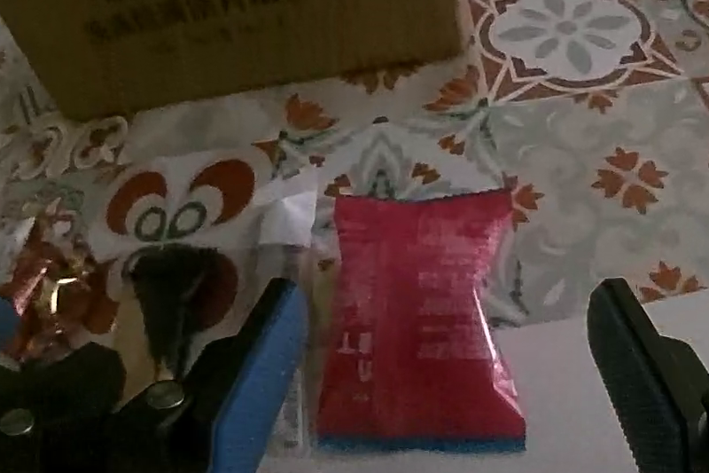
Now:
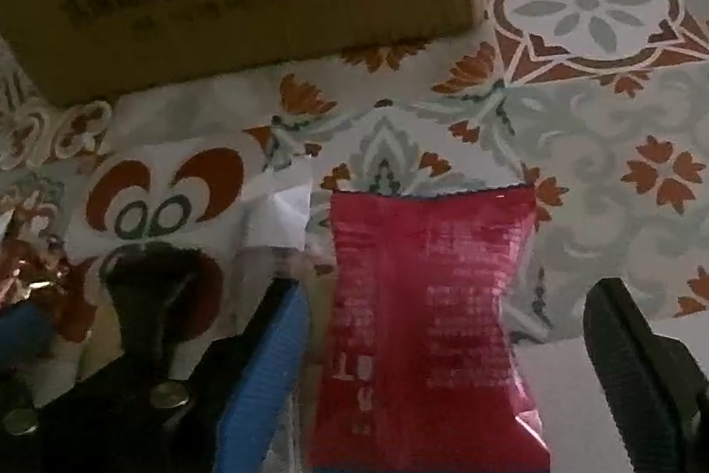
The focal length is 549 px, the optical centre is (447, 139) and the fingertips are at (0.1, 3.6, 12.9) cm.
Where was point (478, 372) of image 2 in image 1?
[460, 346]
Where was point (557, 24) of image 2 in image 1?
[537, 47]
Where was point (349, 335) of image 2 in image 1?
[352, 316]
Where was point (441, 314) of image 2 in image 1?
[429, 296]
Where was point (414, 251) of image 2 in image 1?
[407, 244]
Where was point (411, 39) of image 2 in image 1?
[405, 63]
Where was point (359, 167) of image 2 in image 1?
[359, 175]
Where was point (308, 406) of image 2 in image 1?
[314, 382]
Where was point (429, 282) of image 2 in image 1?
[419, 270]
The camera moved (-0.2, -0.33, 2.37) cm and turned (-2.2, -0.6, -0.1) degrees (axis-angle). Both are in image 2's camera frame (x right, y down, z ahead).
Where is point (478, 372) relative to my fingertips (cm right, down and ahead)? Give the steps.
Same point in image 1: (460, 346)
Lens distortion: significant, but it mostly cancels in the depth
Without the rotation = (460, 346) rotated by (2.2, 0.6, 0.1) degrees = (465, 322)
Shift in y = 322 - 372 = -50 px
Pixels from centre = 322 - 139 = 183 px
Depth = (focal length · move down - pixels from centre · move ahead) / shift = (549 · (-0.33) - 183 · 2.37) / (-50) = (-181.17 - 433.71) / (-50) = -614.88 / (-50) = 12.3 cm
Right of the camera ≈ 0.7 cm
Down from the camera ≈ 5.6 cm
From the fingertips = (right, down, depth) - fingertips = (0.7, 5.6, 12.3) - (0.1, 3.6, 12.9) = (0.6, 2.0, -0.6) cm
If I closed now, would that point be between the fingertips? maybe
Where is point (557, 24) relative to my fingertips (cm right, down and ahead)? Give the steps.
Same point in image 1: (537, 47)
Lens distortion: too large to triangulate
Depth ≈ 22.5 cm
Right of the camera ≈ 4.6 cm
Down from the camera ≈ -4.9 cm
From the fingertips = (right, down, depth) - fingertips = (4.6, -4.9, 22.5) - (0.1, 3.6, 12.9) = (4.5, -8.5, 9.6) cm
If I closed now, would that point be between the fingertips? no
